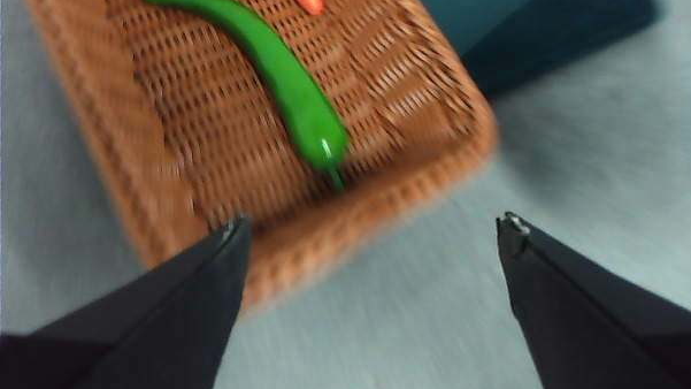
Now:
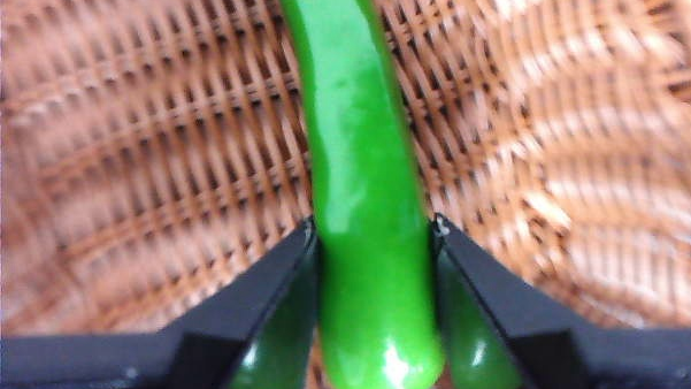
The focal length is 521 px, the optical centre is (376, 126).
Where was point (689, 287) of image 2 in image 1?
[444, 116]
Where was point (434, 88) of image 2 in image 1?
[330, 73]
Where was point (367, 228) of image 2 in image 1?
[309, 93]
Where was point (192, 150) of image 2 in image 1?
[221, 104]
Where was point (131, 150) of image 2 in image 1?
[192, 105]
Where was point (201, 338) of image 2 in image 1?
on the gripper
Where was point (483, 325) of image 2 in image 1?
on the gripper
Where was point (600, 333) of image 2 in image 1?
on the gripper
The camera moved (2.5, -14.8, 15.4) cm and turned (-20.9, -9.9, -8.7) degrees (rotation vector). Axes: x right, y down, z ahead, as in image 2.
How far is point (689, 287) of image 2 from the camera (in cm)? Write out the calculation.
Same point in image 1: (444, 116)
Lens distortion: small
Corrected for the turn = (444, 116) rotated by (20.9, 9.9, 8.7) degrees = (565, -69)
Disparity in y = -69 - 287 = -356 px
Pixels from centre = -69 - 126 = -195 px
Depth = (focal length * move down - pixels from centre * move ahead) / disparity = (521 * (-14.8) - (-195) * 15.4) / (-356) = (-7710.8 - (-3003)) / (-356) = -4707.8 / (-356) = 13.2 cm
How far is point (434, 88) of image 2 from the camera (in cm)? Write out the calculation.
Same point in image 1: (330, 73)
Lens distortion: small
Corrected for the turn = (330, 73) rotated by (20.9, 9.9, 8.7) degrees = (446, -136)
Disparity in y = -136 - 88 = -224 px
Pixels from centre = -136 - 126 = -262 px
Depth = (focal length * move down - pixels from centre * move ahead) / disparity = (521 * (-14.8) - (-262) * 15.4) / (-224) = (-7710.8 - (-4034.8)) / (-224) = -3676 / (-224) = 16.4 cm
